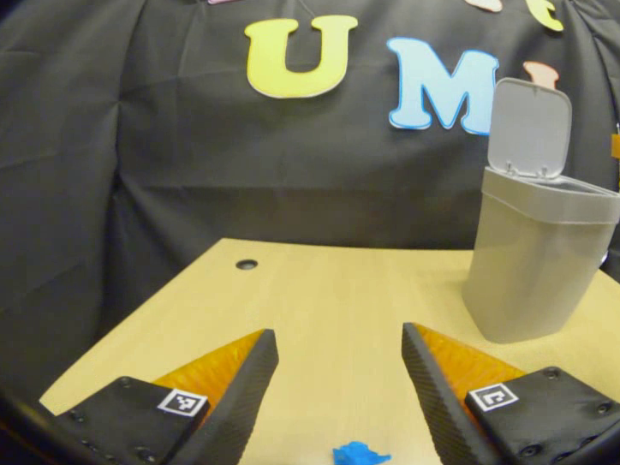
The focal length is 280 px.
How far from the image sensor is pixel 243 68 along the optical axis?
63.4 centimetres

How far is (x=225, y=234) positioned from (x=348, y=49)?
2.339 ft

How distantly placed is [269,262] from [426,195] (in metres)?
0.471

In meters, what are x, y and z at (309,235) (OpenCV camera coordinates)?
(-0.001, 0.009, 0.788)

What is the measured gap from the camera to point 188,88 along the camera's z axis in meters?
0.663

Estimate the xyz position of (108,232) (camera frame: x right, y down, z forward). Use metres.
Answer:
(-0.724, 0.016, 0.793)

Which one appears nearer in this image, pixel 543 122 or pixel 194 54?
pixel 543 122

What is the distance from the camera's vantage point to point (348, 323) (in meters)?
0.446

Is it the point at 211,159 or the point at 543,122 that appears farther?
the point at 211,159

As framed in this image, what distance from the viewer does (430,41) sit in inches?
20.93

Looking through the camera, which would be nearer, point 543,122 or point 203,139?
point 543,122

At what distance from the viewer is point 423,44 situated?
536mm

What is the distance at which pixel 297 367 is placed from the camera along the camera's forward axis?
34.6cm

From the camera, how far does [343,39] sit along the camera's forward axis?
57.1 centimetres

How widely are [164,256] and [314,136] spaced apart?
2.234ft

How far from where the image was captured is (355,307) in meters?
0.489

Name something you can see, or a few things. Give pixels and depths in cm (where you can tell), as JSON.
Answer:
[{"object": "desktop garbage bin", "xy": [538, 264], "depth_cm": 27.2}, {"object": "wooden desktop", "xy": [328, 298], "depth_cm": 52.3}, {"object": "blue crumpled paper", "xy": [360, 459]}]

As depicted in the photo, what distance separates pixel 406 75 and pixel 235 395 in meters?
0.782
